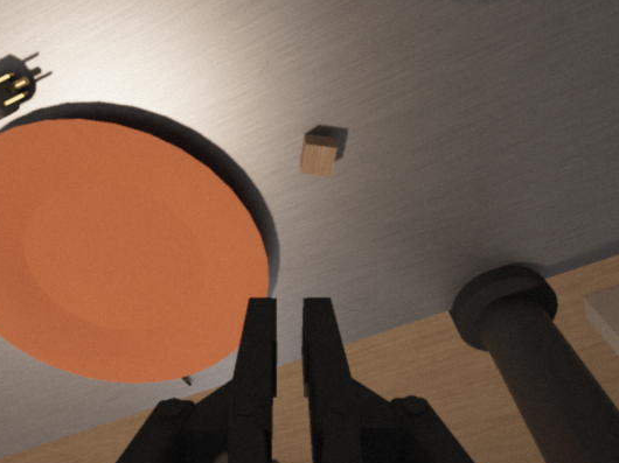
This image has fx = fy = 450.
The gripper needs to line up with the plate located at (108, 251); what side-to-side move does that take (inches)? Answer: Left: 5.8 inches.
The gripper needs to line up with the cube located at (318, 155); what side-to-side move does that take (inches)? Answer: Right: 0.9 inches.
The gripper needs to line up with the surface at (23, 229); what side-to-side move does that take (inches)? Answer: Left: 8.3 inches.
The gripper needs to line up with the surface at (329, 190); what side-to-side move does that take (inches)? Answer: Right: 1.4 inches.
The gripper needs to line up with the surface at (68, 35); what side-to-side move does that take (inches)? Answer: Left: 5.5 inches.
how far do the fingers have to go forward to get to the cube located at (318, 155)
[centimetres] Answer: Approx. 20.4 centimetres.
